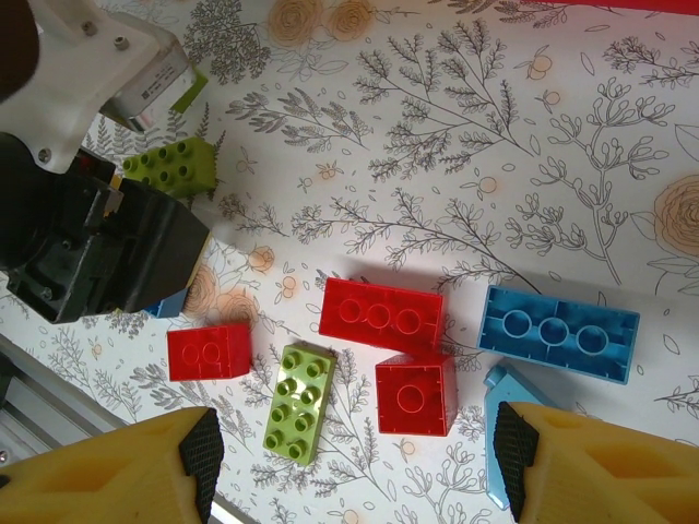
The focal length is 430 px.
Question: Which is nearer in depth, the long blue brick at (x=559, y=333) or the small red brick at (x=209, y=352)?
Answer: The nearer one is the long blue brick.

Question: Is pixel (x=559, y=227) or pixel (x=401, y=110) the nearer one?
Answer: Pixel (x=559, y=227) is closer.

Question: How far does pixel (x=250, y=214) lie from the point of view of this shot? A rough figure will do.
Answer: It's 11 inches away.

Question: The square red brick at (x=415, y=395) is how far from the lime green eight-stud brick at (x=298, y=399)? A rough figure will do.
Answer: Close to 3 inches.

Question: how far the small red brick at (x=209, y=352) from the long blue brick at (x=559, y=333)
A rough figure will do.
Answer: That's roughly 8 inches.

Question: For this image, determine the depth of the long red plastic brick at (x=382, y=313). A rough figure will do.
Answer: About 9 inches from the camera.

